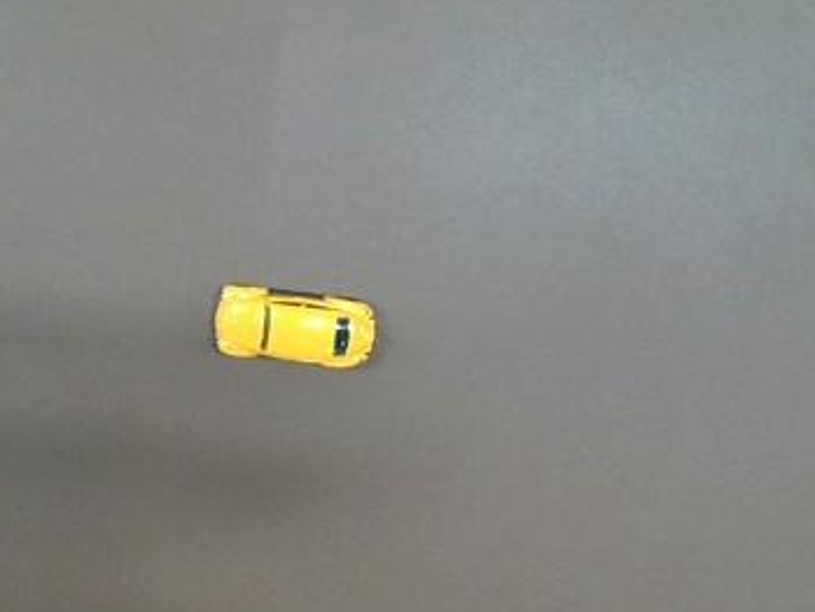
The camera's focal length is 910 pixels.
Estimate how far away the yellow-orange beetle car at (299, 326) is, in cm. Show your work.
True size ≈ 10.5 cm
Edge pixels: (215, 317), (375, 335)
Apparent size = √((375 − 215)² + (335 − 317)²) = 161 px
Distance from the camera = focal length × true size / apparent size = 910 × 10.5 / 161 = 59.3 cm
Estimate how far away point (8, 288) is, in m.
0.63
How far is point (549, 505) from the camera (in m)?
0.63
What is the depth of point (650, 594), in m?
0.64
